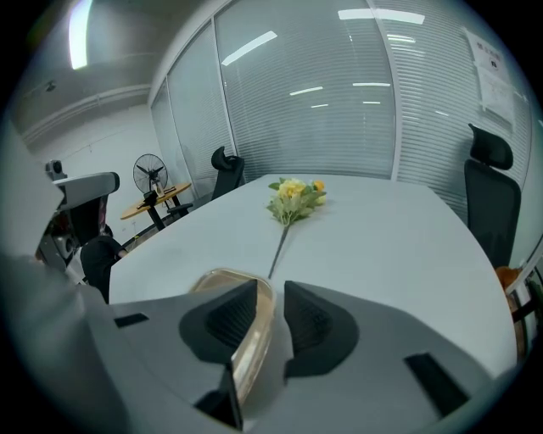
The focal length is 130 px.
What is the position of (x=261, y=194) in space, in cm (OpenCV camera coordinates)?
(-5.1, -10.1, 54.9)

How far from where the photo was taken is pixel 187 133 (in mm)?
1176

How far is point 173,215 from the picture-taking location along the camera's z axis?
7.667 ft

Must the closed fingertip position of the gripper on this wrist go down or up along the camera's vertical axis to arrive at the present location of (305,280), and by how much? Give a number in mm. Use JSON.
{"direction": "down", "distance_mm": 45}

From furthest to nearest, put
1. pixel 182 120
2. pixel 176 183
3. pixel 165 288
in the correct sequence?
pixel 176 183, pixel 182 120, pixel 165 288

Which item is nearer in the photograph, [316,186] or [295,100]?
[316,186]

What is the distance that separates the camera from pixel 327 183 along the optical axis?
1.824 ft

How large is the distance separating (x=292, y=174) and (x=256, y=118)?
46.6 centimetres

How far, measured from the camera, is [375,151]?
50.6cm

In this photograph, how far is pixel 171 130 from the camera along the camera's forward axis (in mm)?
1315

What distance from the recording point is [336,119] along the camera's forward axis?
530 mm

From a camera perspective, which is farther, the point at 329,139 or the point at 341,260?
the point at 329,139

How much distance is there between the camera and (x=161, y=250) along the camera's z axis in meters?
0.300

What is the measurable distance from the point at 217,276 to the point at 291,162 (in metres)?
0.800

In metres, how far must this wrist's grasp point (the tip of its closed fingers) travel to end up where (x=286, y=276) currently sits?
0.104

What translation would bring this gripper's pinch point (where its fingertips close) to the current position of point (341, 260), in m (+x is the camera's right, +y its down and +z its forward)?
(0.126, 0.022, 0.096)

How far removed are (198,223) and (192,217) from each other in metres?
0.090

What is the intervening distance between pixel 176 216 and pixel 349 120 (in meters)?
3.040

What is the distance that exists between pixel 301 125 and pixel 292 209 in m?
0.629

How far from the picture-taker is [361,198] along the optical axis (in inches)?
15.12

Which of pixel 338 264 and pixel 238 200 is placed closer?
pixel 338 264

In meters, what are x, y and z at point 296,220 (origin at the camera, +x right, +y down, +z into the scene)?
(0.061, 0.008, 0.332)

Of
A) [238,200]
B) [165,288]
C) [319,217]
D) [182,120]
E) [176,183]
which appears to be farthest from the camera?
[176,183]

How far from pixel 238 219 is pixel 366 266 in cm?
33.9

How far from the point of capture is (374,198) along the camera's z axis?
372mm

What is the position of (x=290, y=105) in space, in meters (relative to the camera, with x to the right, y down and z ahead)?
(0.100, -0.653, 0.600)

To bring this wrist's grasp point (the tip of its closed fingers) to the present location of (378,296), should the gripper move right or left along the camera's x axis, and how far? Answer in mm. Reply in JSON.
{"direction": "right", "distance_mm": 156}
